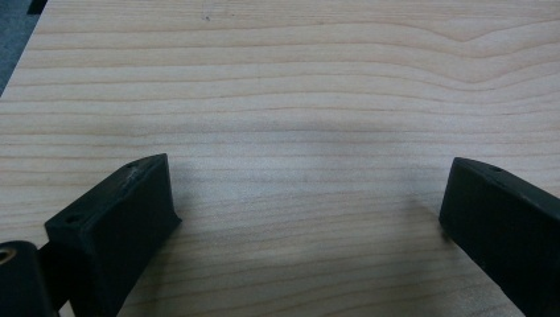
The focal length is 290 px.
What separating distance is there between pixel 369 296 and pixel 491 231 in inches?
1.53

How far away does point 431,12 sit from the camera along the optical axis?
0.461 feet

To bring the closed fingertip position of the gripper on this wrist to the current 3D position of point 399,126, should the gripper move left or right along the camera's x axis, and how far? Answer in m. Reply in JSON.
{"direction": "right", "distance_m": 0.037}

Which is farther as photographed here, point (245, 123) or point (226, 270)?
point (245, 123)

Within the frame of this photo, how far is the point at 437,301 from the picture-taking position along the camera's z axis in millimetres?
86

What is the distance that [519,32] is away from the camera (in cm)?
13.5

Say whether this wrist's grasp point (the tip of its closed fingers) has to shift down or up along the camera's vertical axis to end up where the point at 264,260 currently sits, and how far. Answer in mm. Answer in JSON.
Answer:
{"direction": "down", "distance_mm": 25}

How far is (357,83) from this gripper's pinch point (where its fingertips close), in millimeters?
46

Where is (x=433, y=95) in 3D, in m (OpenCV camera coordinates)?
(0.064, -0.026, 0.119)

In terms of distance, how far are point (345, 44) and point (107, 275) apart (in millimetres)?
124

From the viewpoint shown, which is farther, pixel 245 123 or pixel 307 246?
pixel 245 123

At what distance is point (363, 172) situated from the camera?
104 mm

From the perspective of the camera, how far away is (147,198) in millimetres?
73

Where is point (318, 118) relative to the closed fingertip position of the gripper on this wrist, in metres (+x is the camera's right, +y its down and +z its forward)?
(0.006, -0.024, 0.001)

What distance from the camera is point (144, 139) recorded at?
110mm

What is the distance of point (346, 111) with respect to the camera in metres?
0.115

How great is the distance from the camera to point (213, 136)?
0.111 m

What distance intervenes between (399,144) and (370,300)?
56mm

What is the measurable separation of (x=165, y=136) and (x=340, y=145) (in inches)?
2.64

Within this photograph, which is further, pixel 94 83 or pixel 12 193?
pixel 94 83

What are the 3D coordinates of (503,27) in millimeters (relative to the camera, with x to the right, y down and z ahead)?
(107, -63, 137)

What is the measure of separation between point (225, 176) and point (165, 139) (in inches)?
1.13

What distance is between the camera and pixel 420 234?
95mm

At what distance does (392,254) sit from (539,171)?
0.216 feet

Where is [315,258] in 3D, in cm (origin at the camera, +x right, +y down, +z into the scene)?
(1.1, 3.2, 9.2)
